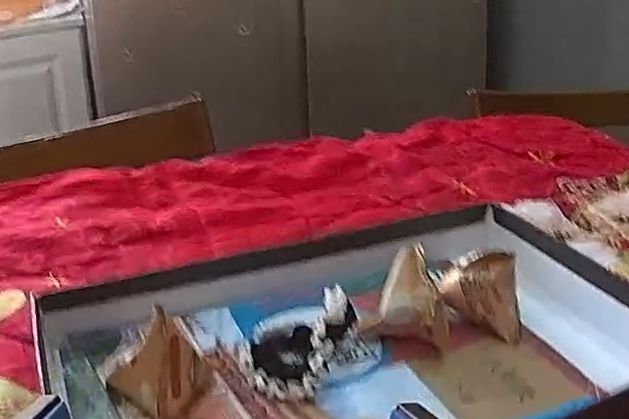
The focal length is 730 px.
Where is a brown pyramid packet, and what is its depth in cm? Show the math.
Position in the image: (161, 371)
Opposite edges: (129, 344), (196, 399)
Apparent size = sqrt((196 - 129)**2 + (399 - 344)**2) = 87 px
Actual size ~ 4.3 cm
Distance = focal length * actual size / apparent size = 730 * 4.3 / 87 = 36.1 cm
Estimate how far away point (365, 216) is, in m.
0.58
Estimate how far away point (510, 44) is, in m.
1.64
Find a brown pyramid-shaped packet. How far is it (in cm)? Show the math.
Position in the image: (411, 308)
Opposite edges: (403, 336), (421, 248)
Apparent size = sqrt((421 - 403)**2 + (336 - 248)**2) = 90 px
Actual size ~ 5.1 cm
Distance = focal length * actual size / apparent size = 730 * 5.1 / 90 = 41.4 cm
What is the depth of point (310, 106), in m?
1.60
